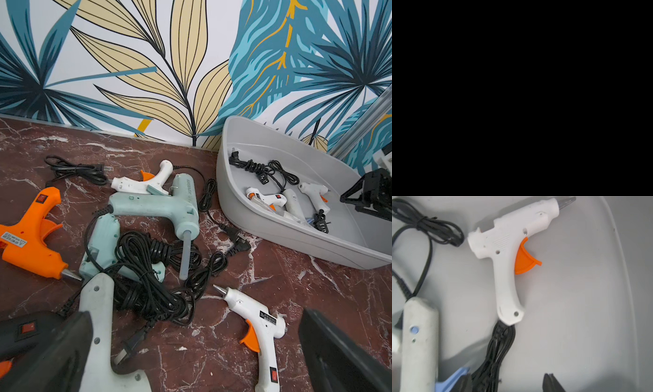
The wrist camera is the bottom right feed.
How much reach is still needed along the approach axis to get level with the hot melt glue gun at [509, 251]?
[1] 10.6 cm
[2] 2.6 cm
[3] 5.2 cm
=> [1]
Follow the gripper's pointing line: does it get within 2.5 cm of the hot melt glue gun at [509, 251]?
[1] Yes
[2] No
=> [2]
